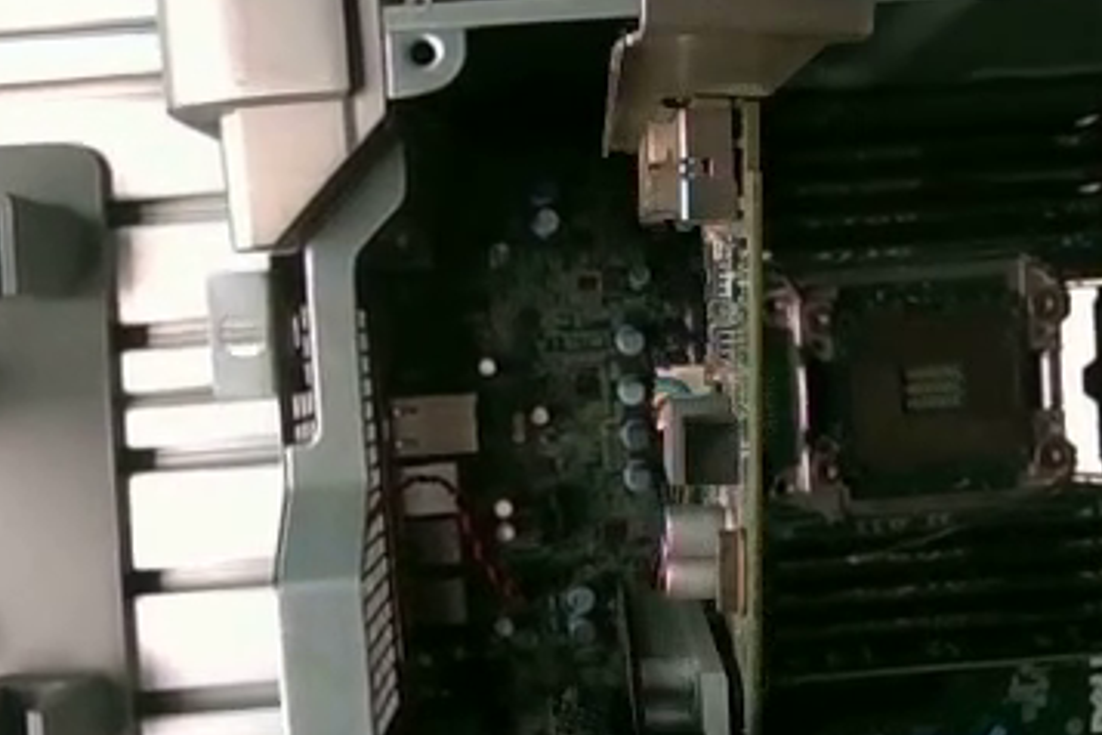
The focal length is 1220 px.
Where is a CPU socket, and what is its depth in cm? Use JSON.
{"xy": [924, 372], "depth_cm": 37.4}
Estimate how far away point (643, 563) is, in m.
0.38
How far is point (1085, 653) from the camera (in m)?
0.37
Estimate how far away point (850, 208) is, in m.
0.37
